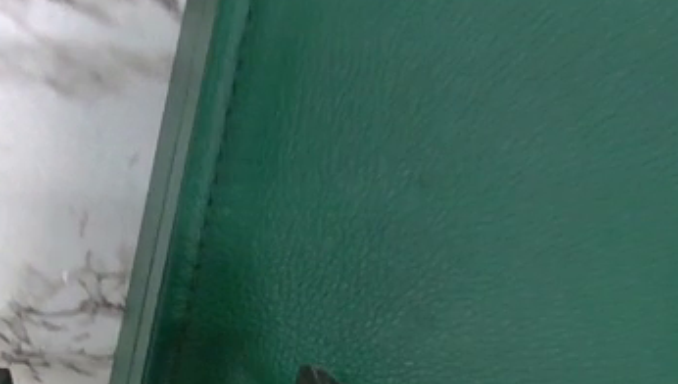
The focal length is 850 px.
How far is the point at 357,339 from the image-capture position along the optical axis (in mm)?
172

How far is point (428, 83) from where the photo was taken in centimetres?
16.6

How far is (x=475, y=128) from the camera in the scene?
17.0 cm

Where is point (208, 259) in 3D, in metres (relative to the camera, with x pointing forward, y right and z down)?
(0.162, -0.025, 0.013)

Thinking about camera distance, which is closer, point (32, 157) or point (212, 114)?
point (212, 114)

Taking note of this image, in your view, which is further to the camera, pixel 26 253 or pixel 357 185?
pixel 26 253

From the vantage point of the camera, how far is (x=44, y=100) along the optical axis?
0.233 meters

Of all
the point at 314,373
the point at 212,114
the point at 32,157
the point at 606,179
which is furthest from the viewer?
the point at 32,157

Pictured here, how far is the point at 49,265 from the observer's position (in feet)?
0.790

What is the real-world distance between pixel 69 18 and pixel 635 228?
0.152 meters

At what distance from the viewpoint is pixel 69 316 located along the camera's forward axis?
0.245 m

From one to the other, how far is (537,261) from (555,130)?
26mm

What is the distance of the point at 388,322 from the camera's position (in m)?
0.173

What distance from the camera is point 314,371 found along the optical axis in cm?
13.8

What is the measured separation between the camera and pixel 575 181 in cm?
17.7

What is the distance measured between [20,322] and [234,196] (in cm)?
11.6

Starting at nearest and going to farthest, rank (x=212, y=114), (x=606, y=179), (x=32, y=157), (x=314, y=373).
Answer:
1. (x=314, y=373)
2. (x=212, y=114)
3. (x=606, y=179)
4. (x=32, y=157)

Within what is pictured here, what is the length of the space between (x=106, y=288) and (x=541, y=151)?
0.443ft

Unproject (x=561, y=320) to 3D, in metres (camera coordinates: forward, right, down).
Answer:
(0.182, 0.045, 0.027)

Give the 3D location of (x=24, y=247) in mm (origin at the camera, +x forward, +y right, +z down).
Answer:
(238, -92, 16)

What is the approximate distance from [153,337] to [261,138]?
0.146 feet

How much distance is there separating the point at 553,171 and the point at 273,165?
0.055m

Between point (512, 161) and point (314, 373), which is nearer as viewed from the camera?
point (314, 373)
